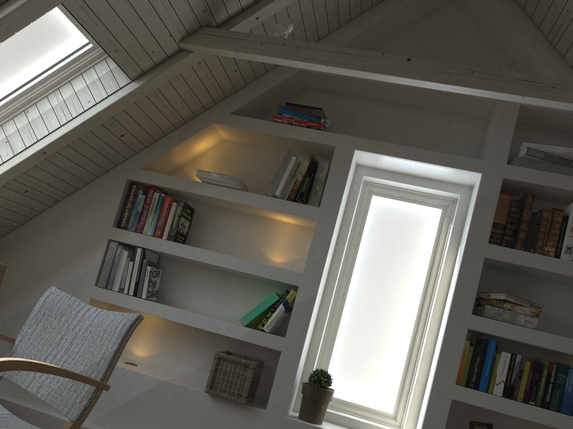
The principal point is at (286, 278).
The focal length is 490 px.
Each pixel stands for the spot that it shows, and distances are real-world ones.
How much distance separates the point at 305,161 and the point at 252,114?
462mm

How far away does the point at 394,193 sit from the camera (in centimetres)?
263

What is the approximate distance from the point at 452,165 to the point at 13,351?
6.46 ft

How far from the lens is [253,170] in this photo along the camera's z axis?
2690 millimetres

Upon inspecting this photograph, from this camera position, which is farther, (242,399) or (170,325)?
(170,325)

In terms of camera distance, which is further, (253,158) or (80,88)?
(253,158)

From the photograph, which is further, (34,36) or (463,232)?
(463,232)

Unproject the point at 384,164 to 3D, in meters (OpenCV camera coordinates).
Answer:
(0.49, -0.58, 2.49)

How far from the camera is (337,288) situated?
8.53 ft

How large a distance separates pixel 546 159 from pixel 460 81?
2.31 ft

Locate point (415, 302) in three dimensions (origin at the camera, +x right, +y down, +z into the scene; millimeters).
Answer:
(683, 128, 2604)

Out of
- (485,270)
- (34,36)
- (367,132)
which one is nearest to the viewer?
(34,36)

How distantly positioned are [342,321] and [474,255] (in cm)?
77

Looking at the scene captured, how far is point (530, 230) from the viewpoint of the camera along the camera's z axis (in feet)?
7.35

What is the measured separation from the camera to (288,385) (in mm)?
2300

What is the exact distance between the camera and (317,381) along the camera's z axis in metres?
2.31

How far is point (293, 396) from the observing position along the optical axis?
94.0 inches

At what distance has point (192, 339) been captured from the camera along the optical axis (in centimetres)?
262

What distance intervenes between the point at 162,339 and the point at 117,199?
0.78m

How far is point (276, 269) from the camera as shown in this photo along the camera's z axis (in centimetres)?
238

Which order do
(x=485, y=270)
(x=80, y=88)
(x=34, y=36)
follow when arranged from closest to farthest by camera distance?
(x=34, y=36), (x=80, y=88), (x=485, y=270)

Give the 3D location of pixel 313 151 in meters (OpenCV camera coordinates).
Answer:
(0.14, -0.66, 2.57)

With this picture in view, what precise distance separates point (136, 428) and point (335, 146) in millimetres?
1692
